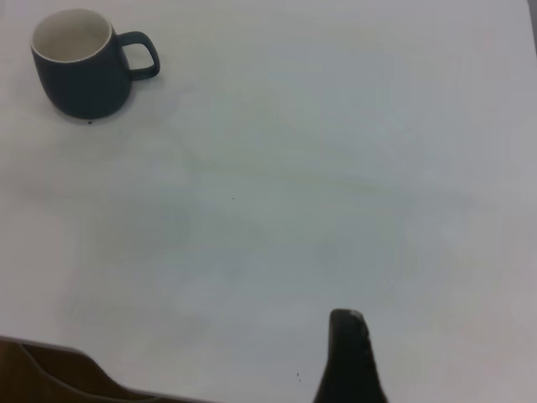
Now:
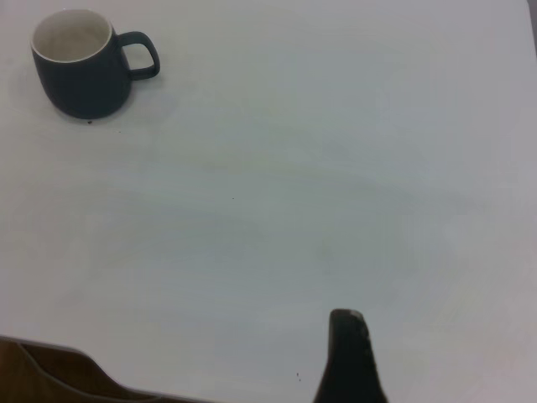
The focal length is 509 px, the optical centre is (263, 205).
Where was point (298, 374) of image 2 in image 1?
[298, 375]
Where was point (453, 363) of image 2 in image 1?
[454, 364]
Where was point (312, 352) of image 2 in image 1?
[312, 352]
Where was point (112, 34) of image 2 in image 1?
[112, 34]
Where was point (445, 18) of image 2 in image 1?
[445, 18]
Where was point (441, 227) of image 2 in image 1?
[442, 226]
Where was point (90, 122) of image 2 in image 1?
[90, 122]
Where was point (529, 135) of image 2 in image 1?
[530, 135]
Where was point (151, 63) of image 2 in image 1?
[151, 63]
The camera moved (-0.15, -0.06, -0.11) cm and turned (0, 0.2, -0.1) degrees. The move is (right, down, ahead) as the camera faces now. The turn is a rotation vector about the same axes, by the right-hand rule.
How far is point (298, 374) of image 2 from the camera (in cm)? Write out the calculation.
In image 1: (298, 375)
Lens distortion: small
With the camera's turn undone = (298, 375) rotated by (0, -0.2, 0.1) degrees = (296, 375)
Disparity in x = 296 − 298 = -2 px, too small to triangulate
Estimated depth ≈ 45.7 cm
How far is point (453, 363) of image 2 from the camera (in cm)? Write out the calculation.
In image 1: (454, 364)
Lens distortion: small
With the camera's turn undone = (454, 364) rotated by (0, -0.2, 0.1) degrees = (452, 364)
Disparity in x = 452 − 453 = -1 px, too small to triangulate
Estimated depth ≈ 46.4 cm
